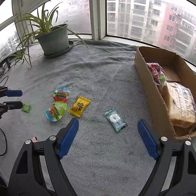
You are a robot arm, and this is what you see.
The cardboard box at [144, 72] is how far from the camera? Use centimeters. The camera is 18.3 centimeters from the cardboard box at [144, 72].
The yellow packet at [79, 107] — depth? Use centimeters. Roughly 18.9 centimeters from the viewpoint.
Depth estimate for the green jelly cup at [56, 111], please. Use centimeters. Its depth is about 17.7 centimeters.
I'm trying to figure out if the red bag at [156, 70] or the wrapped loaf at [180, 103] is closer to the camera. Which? The wrapped loaf, I think.
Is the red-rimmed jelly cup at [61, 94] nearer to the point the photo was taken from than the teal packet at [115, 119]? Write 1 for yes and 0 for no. 0
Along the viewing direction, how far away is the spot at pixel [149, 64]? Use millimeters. Around 201 millimeters.
